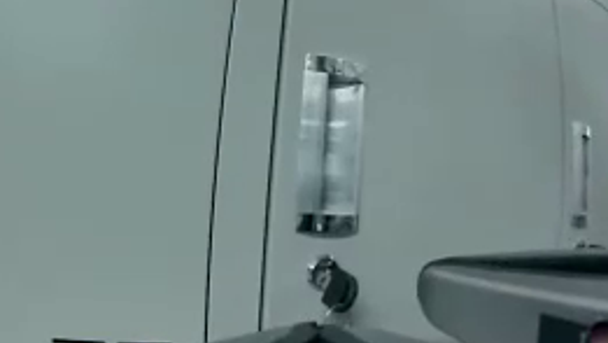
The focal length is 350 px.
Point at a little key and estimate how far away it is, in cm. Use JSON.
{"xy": [329, 285], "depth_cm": 19.8}
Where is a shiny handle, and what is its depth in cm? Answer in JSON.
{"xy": [329, 141], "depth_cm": 21.8}
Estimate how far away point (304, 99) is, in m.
0.214
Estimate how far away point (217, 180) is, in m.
0.192
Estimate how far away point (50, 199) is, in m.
0.158
